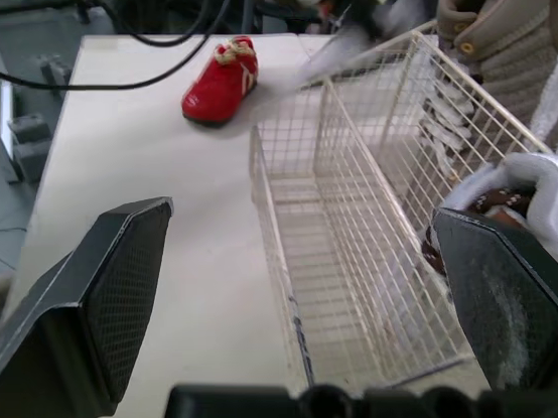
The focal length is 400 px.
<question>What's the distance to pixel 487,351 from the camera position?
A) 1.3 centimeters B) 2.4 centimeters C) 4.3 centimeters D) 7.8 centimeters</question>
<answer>D)</answer>
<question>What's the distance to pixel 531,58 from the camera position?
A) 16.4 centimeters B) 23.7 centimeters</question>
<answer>B)</answer>
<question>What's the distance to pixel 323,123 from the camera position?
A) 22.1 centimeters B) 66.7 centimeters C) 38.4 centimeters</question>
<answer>C)</answer>
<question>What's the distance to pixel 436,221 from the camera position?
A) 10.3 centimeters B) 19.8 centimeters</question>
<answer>A)</answer>
